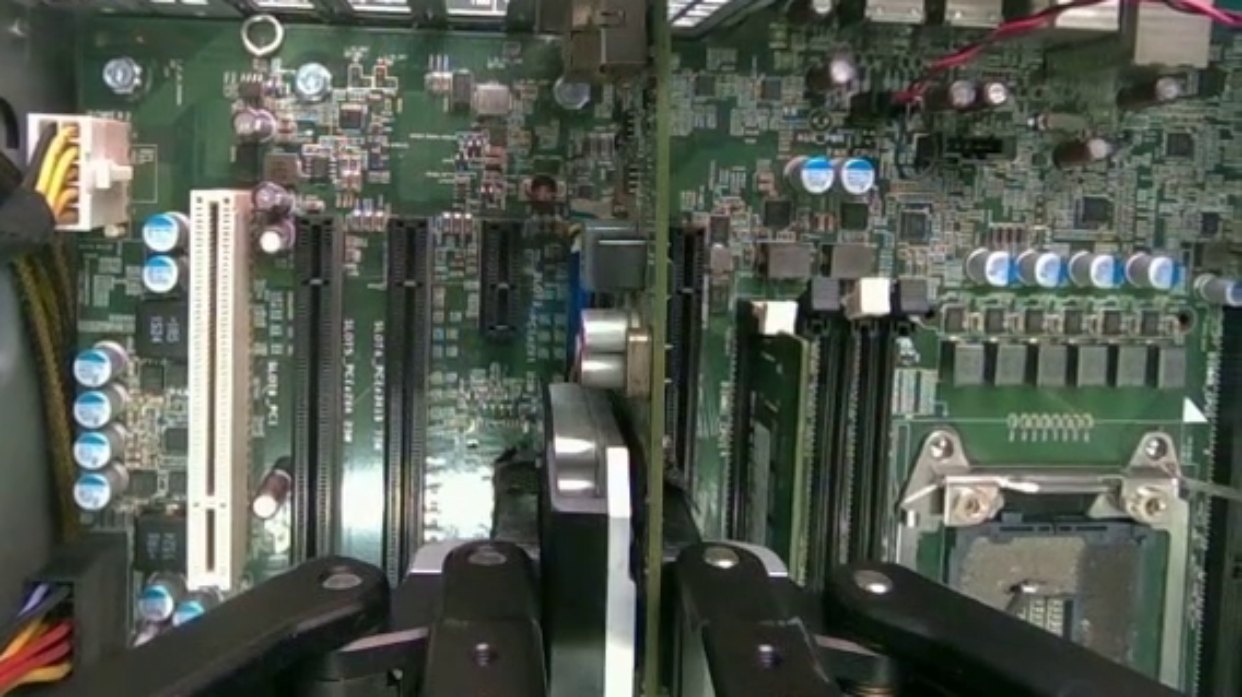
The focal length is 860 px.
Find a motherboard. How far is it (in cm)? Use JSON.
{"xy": [947, 302], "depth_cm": 20.6}
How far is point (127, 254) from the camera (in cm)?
19.1
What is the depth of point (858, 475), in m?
0.205
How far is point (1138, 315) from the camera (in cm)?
20.9
